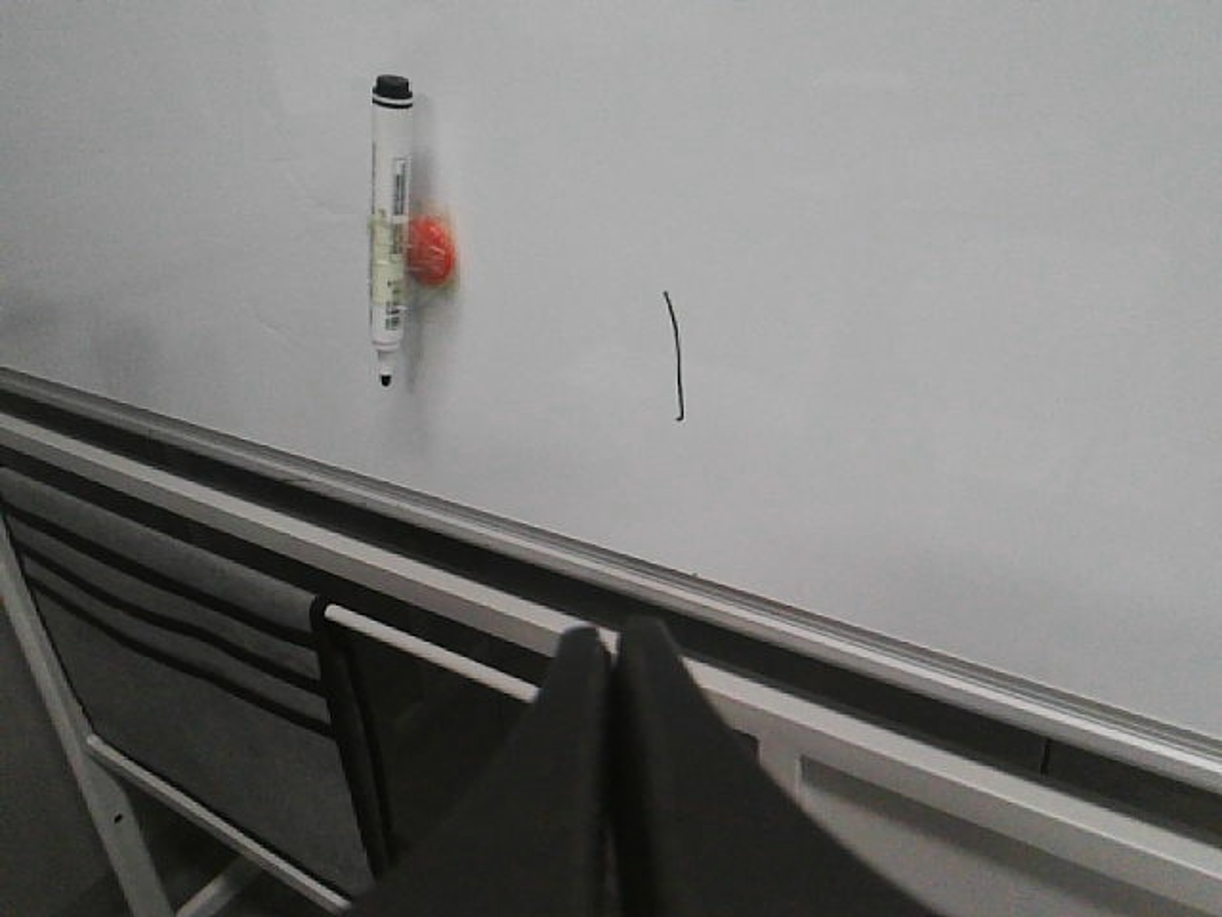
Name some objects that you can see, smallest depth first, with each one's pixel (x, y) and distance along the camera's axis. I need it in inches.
1. white marker: [392, 94]; 13.9 in
2. red ball: [430, 245]; 15.4 in

